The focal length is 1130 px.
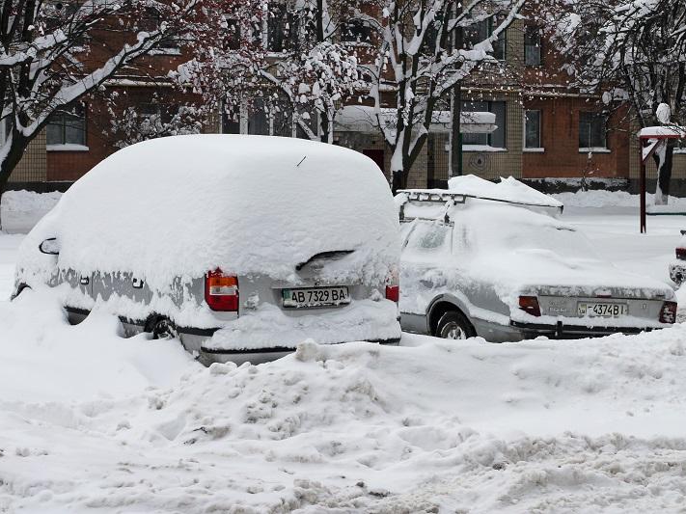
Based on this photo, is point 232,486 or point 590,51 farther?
point 590,51

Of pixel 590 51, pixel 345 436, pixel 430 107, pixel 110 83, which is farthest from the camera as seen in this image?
pixel 110 83

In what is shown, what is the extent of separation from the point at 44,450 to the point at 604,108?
39.2 meters

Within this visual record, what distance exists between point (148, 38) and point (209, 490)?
2230 cm

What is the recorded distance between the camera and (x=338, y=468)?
5.33m

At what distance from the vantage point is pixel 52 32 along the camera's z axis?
2579 centimetres

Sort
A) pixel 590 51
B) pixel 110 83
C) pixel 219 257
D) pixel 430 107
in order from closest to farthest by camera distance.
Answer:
pixel 219 257
pixel 590 51
pixel 430 107
pixel 110 83

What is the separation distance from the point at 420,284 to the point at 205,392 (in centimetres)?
378

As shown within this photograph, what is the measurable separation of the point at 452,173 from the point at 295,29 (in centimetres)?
739

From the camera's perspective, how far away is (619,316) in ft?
29.7

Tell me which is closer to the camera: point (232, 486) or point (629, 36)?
point (232, 486)

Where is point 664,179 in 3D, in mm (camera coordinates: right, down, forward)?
(11640, -2796, 41004)

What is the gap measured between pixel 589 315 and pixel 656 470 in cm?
368

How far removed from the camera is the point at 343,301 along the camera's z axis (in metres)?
7.60

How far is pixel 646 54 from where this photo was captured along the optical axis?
17061mm

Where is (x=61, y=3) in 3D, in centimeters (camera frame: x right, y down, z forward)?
(-759, -684, 3046)

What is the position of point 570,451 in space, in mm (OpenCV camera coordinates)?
(1126, 963, 5593)

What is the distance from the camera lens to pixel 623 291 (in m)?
9.02

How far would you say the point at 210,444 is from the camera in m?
5.69

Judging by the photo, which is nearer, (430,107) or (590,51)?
(590,51)

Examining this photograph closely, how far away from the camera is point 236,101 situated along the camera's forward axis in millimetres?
30413

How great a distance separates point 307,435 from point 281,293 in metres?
1.74

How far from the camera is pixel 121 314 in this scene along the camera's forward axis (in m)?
7.96
